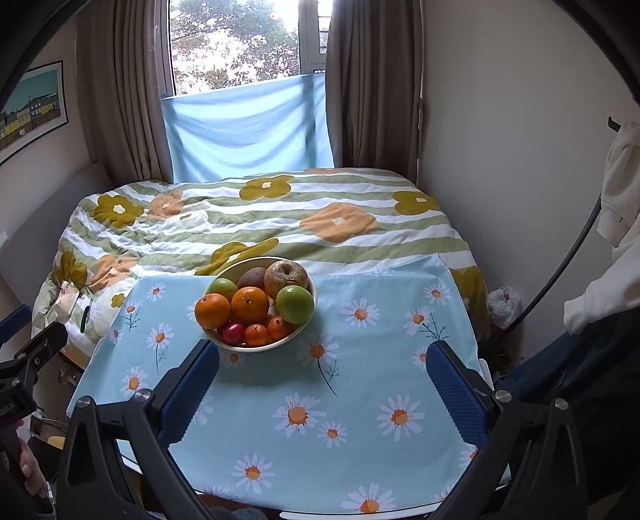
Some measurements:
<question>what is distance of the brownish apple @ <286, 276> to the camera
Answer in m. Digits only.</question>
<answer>0.377</answer>
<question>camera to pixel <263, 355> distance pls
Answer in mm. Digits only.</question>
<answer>351</answer>
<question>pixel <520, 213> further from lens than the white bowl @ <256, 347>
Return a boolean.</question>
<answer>true</answer>
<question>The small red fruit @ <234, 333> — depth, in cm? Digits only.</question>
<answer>33.3</answer>
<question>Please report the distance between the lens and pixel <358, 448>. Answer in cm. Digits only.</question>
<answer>24.7</answer>
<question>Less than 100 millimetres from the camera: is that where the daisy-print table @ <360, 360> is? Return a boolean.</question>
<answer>false</answer>
